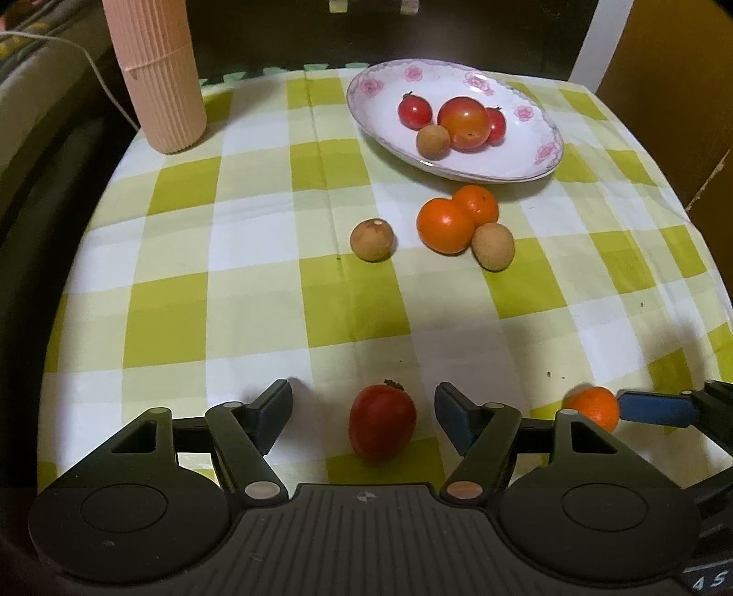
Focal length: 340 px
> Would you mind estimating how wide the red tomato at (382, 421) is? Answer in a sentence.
The width across the red tomato at (382, 421) works out to 3.1 centimetres.
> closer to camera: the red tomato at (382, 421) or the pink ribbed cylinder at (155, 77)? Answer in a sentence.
Checking the red tomato at (382, 421) against the pink ribbed cylinder at (155, 77), the one with less depth is the red tomato.
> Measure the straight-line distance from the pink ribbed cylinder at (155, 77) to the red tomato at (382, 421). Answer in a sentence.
From the pink ribbed cylinder at (155, 77) to the red tomato at (382, 421) it is 26.1 centimetres.
